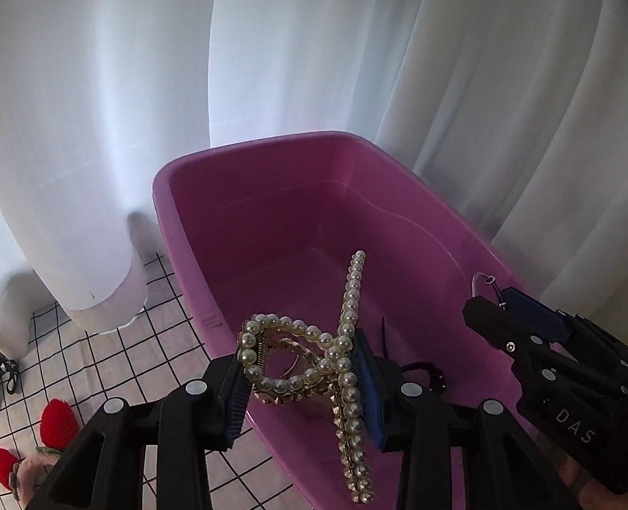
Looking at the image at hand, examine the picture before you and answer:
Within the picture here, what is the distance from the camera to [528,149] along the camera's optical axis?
0.285 m

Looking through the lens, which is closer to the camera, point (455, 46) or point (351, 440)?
point (351, 440)

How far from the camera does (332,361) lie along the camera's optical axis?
9.6cm

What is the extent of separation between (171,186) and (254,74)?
15.7 centimetres

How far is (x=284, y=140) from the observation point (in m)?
0.276

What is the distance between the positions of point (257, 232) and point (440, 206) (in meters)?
0.211

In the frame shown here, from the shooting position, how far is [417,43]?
0.264 m

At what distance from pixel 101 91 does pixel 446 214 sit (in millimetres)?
362

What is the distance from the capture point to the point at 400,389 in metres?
0.074

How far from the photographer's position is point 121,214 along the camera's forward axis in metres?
0.256

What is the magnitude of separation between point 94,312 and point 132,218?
12.8 cm

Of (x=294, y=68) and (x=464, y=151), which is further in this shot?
(x=464, y=151)

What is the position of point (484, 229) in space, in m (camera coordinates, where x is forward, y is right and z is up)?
(0.392, 0.275, 0.043)

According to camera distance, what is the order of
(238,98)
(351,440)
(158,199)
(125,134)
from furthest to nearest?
1. (238,98)
2. (125,134)
3. (158,199)
4. (351,440)

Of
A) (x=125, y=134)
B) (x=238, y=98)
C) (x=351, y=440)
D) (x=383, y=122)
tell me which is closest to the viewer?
(x=351, y=440)

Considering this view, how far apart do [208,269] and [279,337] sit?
230 millimetres

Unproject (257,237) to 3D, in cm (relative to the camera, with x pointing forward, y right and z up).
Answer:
(34.0, -6.9, 2.2)

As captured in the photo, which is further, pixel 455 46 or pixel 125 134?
pixel 455 46

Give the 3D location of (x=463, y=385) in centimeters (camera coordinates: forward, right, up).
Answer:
(27.8, 18.3, -15.4)

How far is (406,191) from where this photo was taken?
0.296m

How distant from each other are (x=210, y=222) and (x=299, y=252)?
15.8 centimetres

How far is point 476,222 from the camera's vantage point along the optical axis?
39.5 cm

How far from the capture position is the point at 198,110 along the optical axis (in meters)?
0.232
